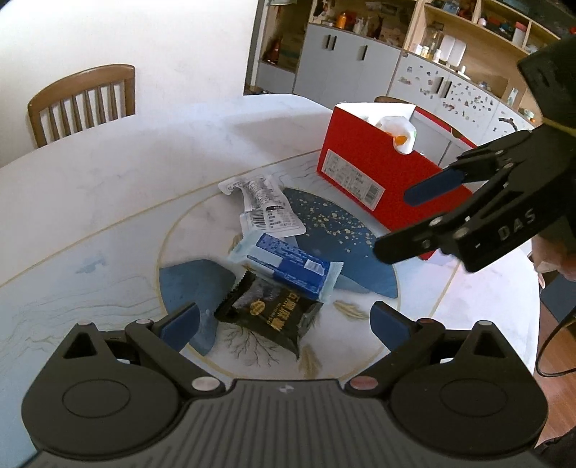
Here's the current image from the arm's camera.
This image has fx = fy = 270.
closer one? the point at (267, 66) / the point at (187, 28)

The point at (187, 28)

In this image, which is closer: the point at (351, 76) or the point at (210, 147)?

The point at (210, 147)

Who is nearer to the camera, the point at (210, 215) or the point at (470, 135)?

The point at (210, 215)

